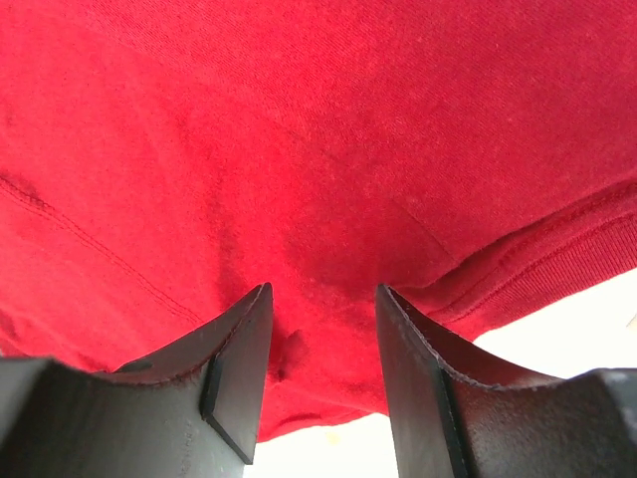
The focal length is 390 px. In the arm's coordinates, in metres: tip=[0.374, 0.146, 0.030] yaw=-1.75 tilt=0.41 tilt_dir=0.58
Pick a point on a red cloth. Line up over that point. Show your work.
Red cloth: at (202, 149)
Where the gripper would land: (336, 264)
Gap right in the picture: about -0.055 m
Gap up in the picture: about 0.044 m
Picture right, in the arm's axes = (cos(yaw), sin(yaw)) = (cos(-1.75), sin(-1.75)) = (-0.178, -0.984)
Picture up, in the arm's axes = (-sin(yaw), cos(yaw)) = (0.984, -0.178)
Move = gap right * picture right + gap up * picture up = -0.055 * (-0.178, -0.984) + 0.044 * (0.984, -0.178) = (0.053, 0.046) m
Goal = tip + move = (0.374, 0.146) + (0.053, 0.046) = (0.427, 0.192) m
Length of the move = sqrt(0.053^2 + 0.046^2) = 0.070 m
Already lined up (within 0.02 m)? 0.070 >= 0.02, so no
